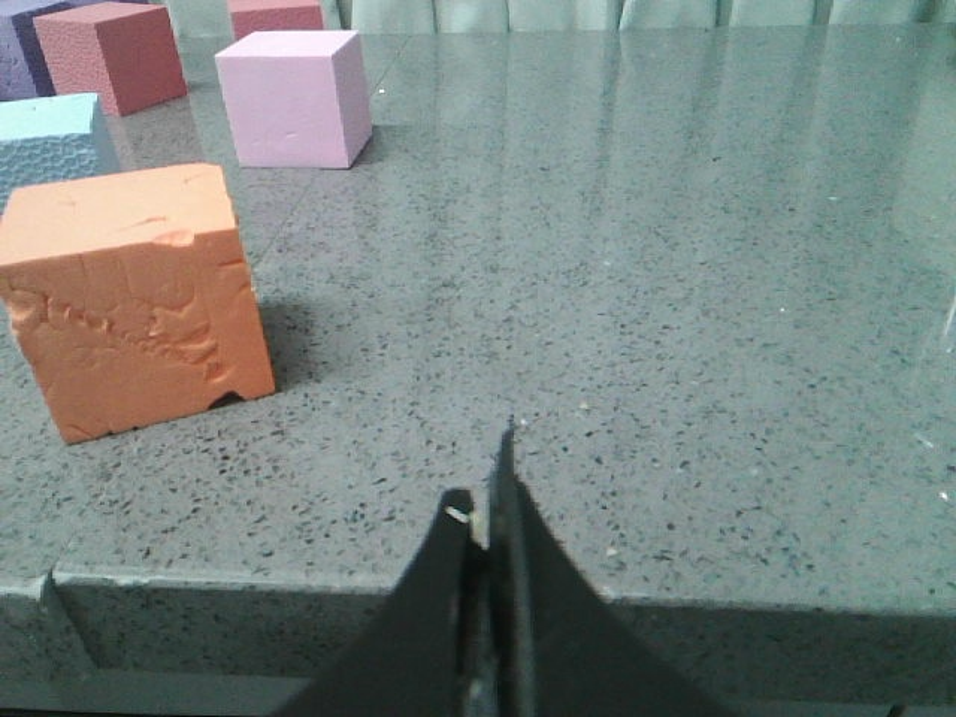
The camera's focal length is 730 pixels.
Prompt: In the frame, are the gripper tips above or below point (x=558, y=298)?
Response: below

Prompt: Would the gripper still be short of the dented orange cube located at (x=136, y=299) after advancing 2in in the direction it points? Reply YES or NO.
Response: YES

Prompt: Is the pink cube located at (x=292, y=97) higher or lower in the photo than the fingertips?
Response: higher

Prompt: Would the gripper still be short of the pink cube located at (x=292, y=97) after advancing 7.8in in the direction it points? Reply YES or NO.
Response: YES

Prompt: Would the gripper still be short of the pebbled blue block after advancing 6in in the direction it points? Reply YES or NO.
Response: YES

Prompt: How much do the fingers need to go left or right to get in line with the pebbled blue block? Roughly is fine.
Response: 7in to the left

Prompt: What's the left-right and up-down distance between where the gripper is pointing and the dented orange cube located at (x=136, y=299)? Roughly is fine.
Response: 4in to the left, 0in up

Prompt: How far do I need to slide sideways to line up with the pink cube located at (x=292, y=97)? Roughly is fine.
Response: 4in to the left

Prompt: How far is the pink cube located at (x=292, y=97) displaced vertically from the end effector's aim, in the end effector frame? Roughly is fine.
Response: 2in up

